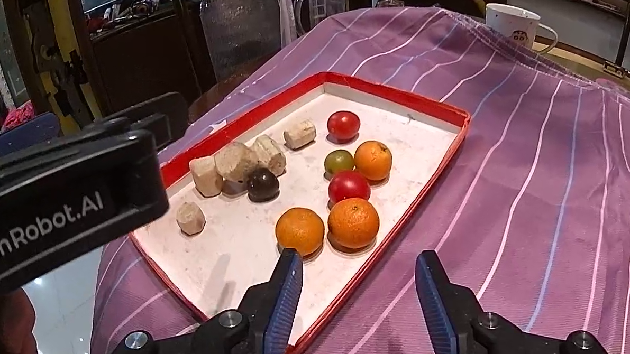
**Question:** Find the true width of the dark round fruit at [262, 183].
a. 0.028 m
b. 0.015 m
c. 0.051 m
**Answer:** a.

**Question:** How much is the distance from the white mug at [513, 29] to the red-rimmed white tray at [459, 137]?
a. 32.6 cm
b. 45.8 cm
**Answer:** a.

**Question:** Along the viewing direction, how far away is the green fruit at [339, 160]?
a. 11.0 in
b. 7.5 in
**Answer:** a.

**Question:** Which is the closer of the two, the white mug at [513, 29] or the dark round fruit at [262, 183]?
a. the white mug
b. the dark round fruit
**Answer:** b.

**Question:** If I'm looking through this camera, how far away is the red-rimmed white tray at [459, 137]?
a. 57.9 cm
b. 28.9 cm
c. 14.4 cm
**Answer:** b.

